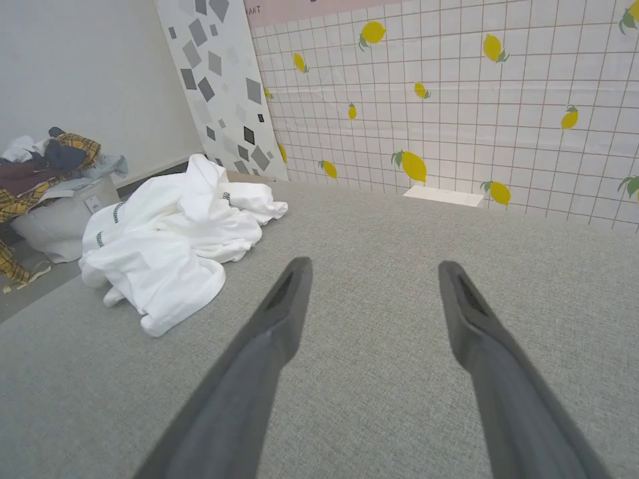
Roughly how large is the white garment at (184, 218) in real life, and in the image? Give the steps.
Real span ≈ 17.5 cm
Edges: (112, 305), (225, 171)
Span in pixels = sqrt((225 - 112)^2 + (305 - 171)^2) = 175 px
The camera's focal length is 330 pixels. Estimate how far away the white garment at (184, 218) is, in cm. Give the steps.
Depth = focal length * real span / span in pixels = 330 * 17.5 / 175 = 33.0 cm
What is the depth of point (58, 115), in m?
1.421
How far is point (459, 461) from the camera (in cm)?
16.3
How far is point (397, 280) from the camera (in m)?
0.285
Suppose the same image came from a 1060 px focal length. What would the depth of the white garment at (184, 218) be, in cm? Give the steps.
Depth = focal length * real span / span in pixels = 1060 * 17.5 / 175 = 106.0 cm
